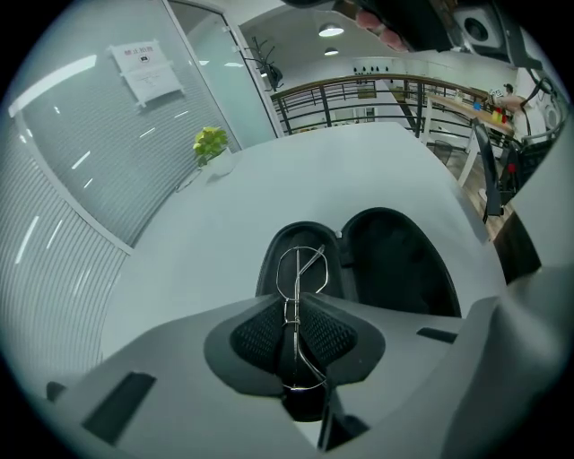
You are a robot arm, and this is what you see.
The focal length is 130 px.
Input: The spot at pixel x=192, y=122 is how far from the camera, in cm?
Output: ~60.6 centimeters.
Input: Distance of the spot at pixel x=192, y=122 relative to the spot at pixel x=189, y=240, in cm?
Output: ~87.1 centimeters.
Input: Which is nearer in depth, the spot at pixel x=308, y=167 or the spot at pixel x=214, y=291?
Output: The spot at pixel x=214, y=291.
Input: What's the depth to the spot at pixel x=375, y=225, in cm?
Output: ~11.1 centimeters.
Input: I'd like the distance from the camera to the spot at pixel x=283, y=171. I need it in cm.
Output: ~27.8 centimeters.
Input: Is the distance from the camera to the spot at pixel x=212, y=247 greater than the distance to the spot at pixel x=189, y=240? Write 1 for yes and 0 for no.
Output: 0
